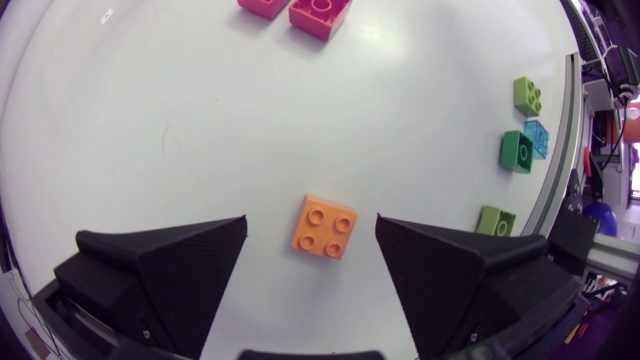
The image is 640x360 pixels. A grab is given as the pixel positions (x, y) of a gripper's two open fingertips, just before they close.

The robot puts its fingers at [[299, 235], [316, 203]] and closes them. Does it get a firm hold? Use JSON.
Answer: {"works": false, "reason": "too_narrow"}

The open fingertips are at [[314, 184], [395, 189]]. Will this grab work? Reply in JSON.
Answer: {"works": false, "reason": "finger_hits_object"}

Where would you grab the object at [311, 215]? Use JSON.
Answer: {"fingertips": [[280, 211], [360, 234]]}

